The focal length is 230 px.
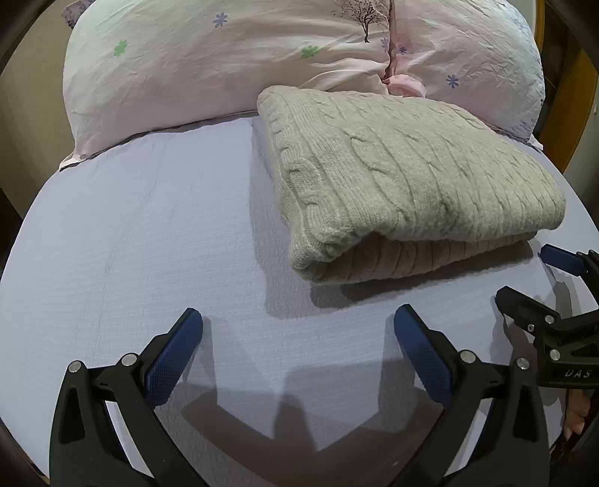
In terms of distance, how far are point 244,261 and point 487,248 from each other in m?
0.17

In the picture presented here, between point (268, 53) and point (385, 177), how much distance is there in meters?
0.23

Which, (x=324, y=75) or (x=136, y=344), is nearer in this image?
(x=136, y=344)

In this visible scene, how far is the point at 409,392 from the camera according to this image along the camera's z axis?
0.297 feet

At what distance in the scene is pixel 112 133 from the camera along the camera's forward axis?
22.6 cm

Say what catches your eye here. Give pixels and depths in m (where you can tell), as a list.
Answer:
- folded grey cable-knit sweater [404,176]
- bed [131,243]: 0.141 m
- pink flowered pillows [225,63]: 0.199 m

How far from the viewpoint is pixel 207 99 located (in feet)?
0.75

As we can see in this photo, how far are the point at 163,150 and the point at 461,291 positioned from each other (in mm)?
301

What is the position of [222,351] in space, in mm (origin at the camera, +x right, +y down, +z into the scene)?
(-38, 54, 104)

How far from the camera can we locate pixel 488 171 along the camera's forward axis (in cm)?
10.6

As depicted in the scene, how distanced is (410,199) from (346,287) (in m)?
0.06

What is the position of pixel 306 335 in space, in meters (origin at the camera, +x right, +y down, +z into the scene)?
(0.005, 0.046, 0.110)

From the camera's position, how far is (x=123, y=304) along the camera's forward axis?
114 mm

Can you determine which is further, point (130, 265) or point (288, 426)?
point (130, 265)

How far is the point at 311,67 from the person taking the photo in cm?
22.5

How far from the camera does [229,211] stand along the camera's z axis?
6.18 inches

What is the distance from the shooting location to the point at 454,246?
112 millimetres

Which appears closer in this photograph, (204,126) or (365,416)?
(365,416)
